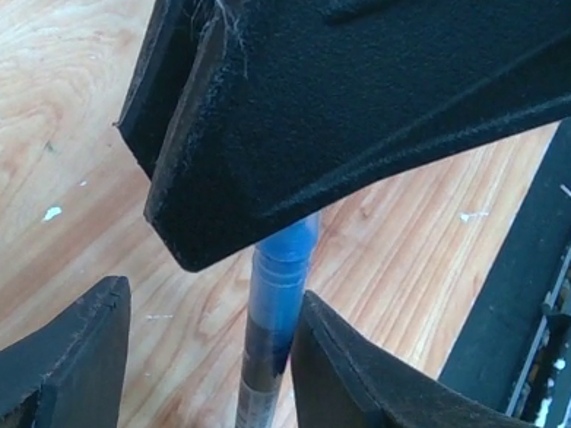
1. hey which is further back, the spot at pixel [67, 130] or the spot at pixel [465, 282]
Farther: the spot at pixel [465, 282]
2. distance camera the spot at pixel [167, 326]
Give it in mm.
Looks like 196 mm.
3. quick check: the spot at pixel [506, 177] or the spot at pixel [101, 381] closer to cam?
Going with the spot at pixel [101, 381].
4. Give me the range from the camera to the spot at pixel [196, 357]. Give it in mm.
Close to 196 mm.
5. Straight-line distance, the spot at pixel [67, 130] to the spot at pixel [465, 282] in mm?
Around 160 mm, point to point.
6. From the viewpoint of this shot, is the spot at pixel [523, 262] under 400 mm away?
Yes
7. I want to know how far the spot at pixel [101, 381] is from the spot at pixel [196, 357]. Give it in mm.
It comes to 87 mm.
